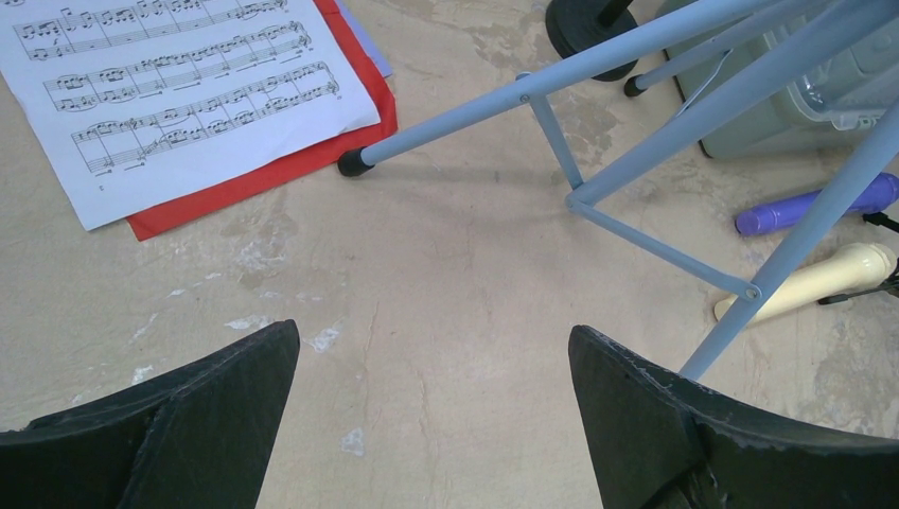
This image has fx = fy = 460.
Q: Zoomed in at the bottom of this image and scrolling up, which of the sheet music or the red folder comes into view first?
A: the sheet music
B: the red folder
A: B
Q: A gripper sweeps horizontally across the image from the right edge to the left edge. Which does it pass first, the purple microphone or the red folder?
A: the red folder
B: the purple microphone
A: B
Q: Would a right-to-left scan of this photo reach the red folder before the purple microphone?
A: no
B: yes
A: A
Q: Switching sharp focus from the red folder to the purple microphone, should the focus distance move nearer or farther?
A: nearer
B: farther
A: B
